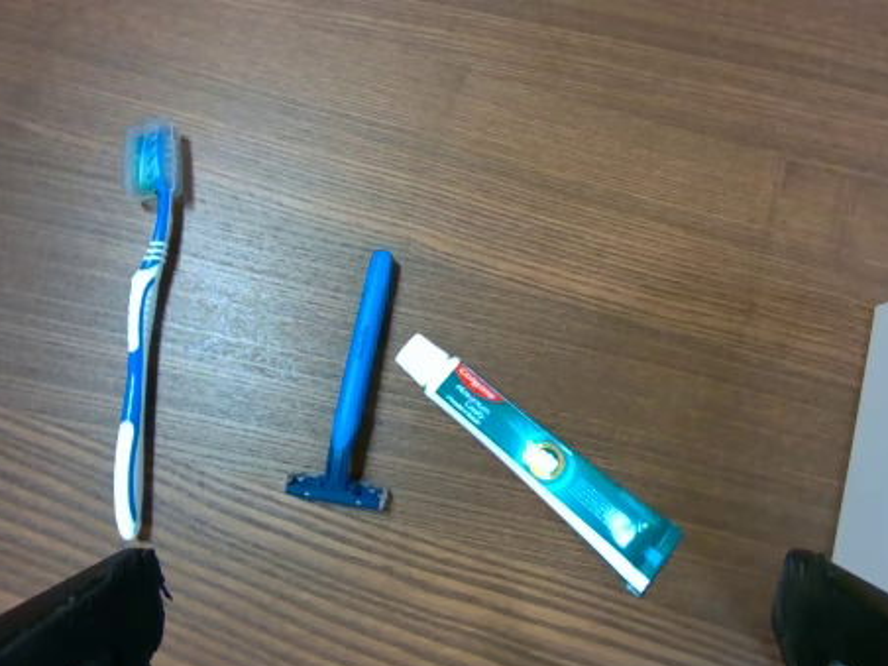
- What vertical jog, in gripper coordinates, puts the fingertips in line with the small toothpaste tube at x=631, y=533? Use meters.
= down by 0.114
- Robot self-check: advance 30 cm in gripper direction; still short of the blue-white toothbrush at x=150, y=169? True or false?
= false
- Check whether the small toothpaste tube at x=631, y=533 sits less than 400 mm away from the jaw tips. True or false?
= true
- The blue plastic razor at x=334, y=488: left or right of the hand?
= left
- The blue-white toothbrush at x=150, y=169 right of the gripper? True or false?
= false
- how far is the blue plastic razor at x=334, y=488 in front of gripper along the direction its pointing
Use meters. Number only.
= 0.145
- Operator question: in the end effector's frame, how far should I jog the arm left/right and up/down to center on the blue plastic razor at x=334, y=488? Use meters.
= left by 0.057, then down by 0.095
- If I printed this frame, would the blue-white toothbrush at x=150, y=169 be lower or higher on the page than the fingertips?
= higher
